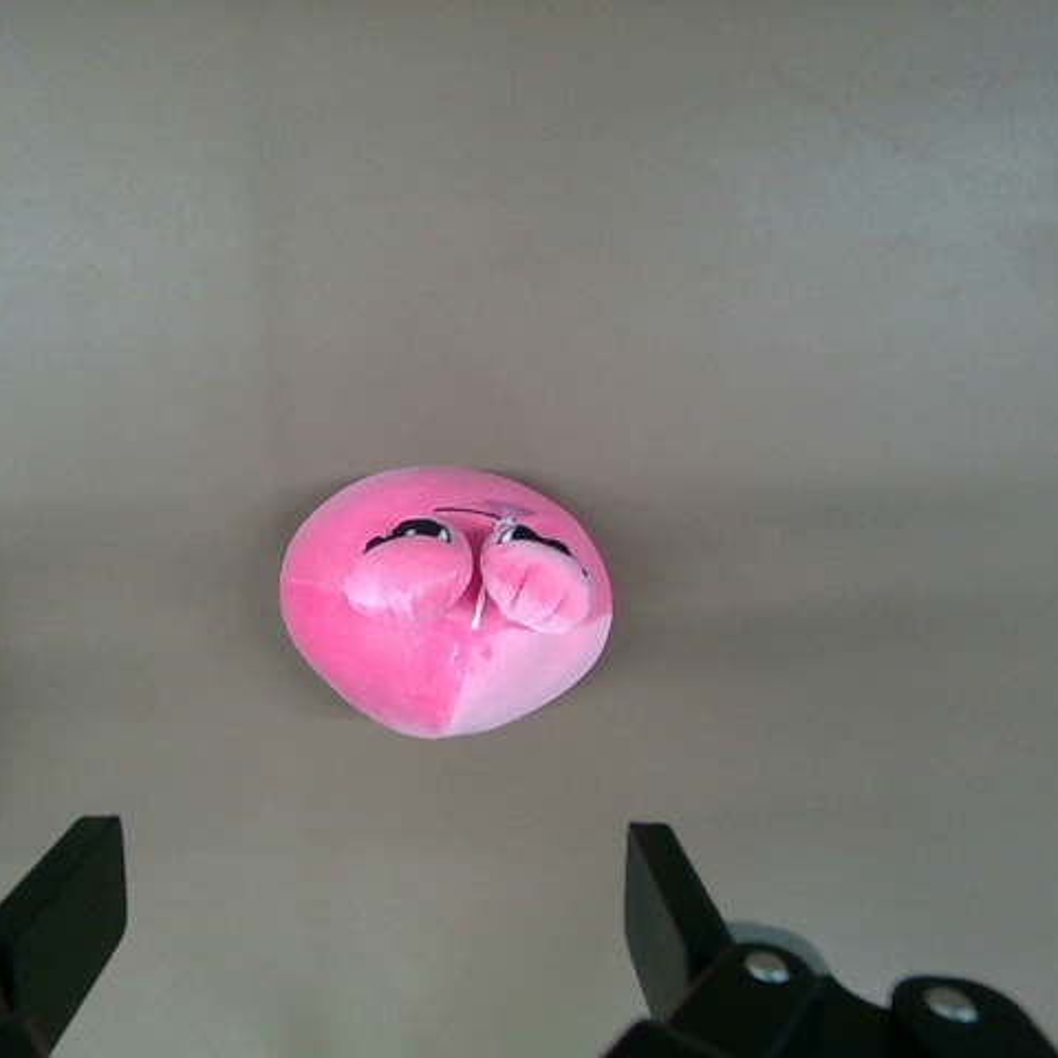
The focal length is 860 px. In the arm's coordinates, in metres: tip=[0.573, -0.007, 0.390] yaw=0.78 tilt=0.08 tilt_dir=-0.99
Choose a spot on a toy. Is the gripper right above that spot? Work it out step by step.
Toy: at (444, 596)
Where the gripper would land: (418, 586)
Error right in the picture ≈ 0.011 m
Error up in the picture ≈ -0.006 m
Picture right, in the arm's axes = (cos(yaw), sin(yaw)) = (cos(0.78), sin(0.78)) = (0.711, 0.703)
Picture up, in the arm's axes = (-sin(yaw), cos(yaw)) = (-0.703, 0.711)
Move = error right × picture right + error up × picture up = 0.011 × (0.711, 0.703) + (-0.006) × (-0.703, 0.711) = (0.012, 0.003) m
Target = tip + move = (0.573, -0.007) + (0.012, 0.003) = (0.585, -0.004) m
Distance to move = √(0.012² + 0.003²) = 0.012 m
Lined up (within 0.02 m)? 0.012 < 0.02, so yes
